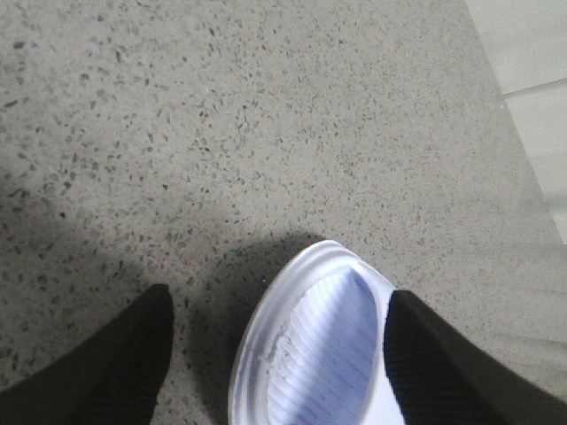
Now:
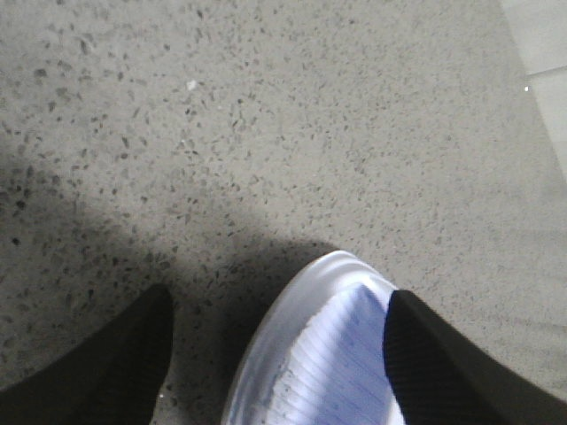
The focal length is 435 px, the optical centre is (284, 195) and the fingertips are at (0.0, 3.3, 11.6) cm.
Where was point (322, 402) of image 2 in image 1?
[317, 375]
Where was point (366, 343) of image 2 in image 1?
[354, 325]
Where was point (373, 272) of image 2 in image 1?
[360, 259]
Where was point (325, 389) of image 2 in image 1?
[319, 363]
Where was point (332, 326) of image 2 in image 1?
[325, 305]
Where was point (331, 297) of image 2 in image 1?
[324, 279]
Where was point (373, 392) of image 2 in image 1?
[360, 370]
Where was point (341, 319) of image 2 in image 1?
[332, 299]
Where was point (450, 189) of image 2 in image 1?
[431, 194]
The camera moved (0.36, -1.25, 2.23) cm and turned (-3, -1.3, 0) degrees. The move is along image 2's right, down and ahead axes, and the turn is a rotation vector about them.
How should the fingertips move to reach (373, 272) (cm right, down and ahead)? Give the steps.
Match in image 1: (360, 259)
Lens distortion: small
Without the rotation = (360, 259) rotated by (3, 1.3, 0) degrees = (370, 236)
Parallax in y = 236 - 272 = -36 px
Pixels from centre = 236 - 195 = 41 px
Depth = (focal length * move down - pixels from centre * move ahead) / parallax = (435 * (-1.25) - 41 * 2.23) / (-36) = (-543.75 - 91.43) / (-36) = -635.18 / (-36) = 17.6 cm
Right of the camera = (x - centre x) * depth / focal length = (373 - 284) * 17.6 / 435 = 3.6 cm
Down from the camera = (y - centre y) * depth / focal length = (272 - 195) * 17.6 / 435 = 3.1 cm
Offset = (right, down, depth) - fingertips = (3.6, 3.1, 17.6) - (0.0, 3.3, 11.6) = (3.6, -0.2, 6.0) cm
Would closing now pinch that exact spot? no
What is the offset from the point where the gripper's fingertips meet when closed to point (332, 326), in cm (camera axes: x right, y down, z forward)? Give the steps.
Match in image 1: (325, 305)
Lens distortion: small
Without the rotation = (325, 305) rotated by (3, 1.3, 0) degrees = (334, 281)
Parallax in y = 281 - 326 = -45 px
Pixels from centre = 281 - 195 = 86 px
Depth = (focal length * move down - pixels from centre * move ahead) / parallax = (435 * (-1.25) - 86 * 2.23) / (-45) = (-543.75 - 191.78) / (-45) = -735.53 / (-45) = 16.3 cm
Right of the camera = (x - centre x) * depth / focal length = (332 - 284) * 16.3 / 435 = 1.8 cm
Down from the camera = (y - centre y) * depth / focal length = (326 - 195) * 16.3 / 435 = 4.9 cm
Offset = (right, down, depth) - fingertips = (1.8, 4.9, 16.3) - (0.0, 3.3, 11.6) = (1.8, 1.6, 4.7) cm
Would closing now pinch that exact spot? no
